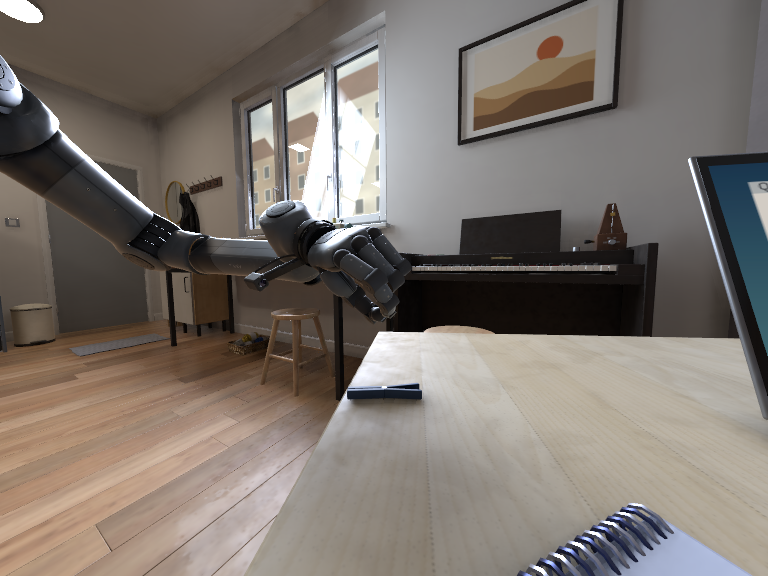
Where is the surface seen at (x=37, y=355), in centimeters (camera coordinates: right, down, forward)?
(-292.2, 56.9, 227.7)

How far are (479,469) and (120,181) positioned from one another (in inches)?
191.96

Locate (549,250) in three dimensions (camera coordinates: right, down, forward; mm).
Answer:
(833, -189, 1359)

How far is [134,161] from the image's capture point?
3491 millimetres

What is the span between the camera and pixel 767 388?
19.6 centimetres

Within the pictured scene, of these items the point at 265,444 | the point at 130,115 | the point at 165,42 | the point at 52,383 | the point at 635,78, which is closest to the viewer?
the point at 265,444

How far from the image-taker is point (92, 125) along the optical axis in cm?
316.2

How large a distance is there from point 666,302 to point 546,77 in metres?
1.237

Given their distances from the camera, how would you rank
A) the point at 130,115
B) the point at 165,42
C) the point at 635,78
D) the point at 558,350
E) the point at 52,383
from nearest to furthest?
the point at 558,350
the point at 635,78
the point at 52,383
the point at 165,42
the point at 130,115

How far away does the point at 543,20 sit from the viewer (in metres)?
1.370

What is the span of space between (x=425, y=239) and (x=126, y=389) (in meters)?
2.056

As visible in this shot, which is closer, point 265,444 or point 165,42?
point 265,444

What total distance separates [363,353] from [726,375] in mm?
1940

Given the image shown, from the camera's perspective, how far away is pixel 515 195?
4.935 feet

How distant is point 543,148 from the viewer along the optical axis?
1.420 metres

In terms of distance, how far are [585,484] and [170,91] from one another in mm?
4581

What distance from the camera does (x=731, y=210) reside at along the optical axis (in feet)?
0.761

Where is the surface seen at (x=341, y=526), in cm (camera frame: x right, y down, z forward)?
(-2.1, 11.6, 13.2)

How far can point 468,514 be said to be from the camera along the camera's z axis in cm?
13.8

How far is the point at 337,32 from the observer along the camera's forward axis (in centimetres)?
203.9

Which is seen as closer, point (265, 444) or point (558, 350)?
point (558, 350)

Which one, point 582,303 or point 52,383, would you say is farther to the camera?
point 52,383

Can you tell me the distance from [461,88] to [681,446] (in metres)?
1.917
